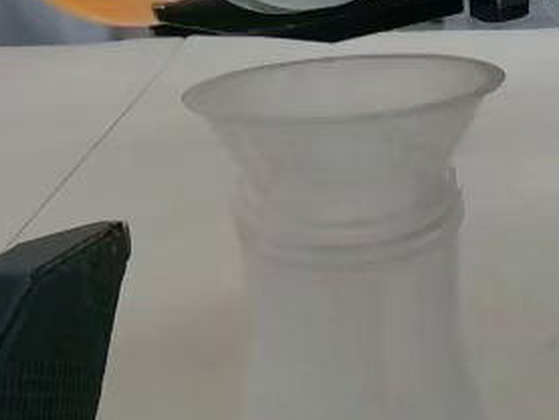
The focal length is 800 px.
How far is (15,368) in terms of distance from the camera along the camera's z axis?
0.069 meters

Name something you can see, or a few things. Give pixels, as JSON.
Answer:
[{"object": "clear funnel", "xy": [340, 110]}]

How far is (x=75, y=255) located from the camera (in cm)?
8.6

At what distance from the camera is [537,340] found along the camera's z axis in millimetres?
289

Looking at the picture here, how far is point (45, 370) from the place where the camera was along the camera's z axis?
0.075 meters

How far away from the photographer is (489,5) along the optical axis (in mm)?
164
